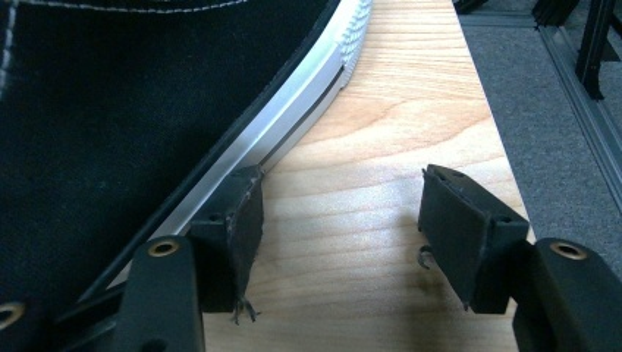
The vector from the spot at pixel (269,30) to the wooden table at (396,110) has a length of 0.064 metres.
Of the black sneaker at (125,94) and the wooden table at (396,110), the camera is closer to the black sneaker.
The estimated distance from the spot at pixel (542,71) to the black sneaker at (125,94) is 1.262 metres.
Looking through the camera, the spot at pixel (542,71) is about 1.011 metres away.
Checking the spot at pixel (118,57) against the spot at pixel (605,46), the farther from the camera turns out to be the spot at pixel (605,46).
